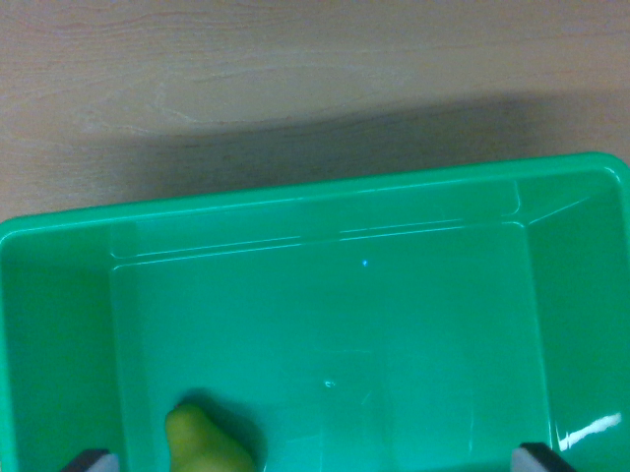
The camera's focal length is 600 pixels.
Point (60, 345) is 7.3 cm above the table.
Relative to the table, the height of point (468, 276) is 0.0 cm.
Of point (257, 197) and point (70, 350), point (70, 350) is lower.
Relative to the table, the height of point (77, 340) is 5.3 cm.
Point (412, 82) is 0.0 cm above the table.
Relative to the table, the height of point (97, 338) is 2.7 cm.
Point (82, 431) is 5.6 cm above the table.
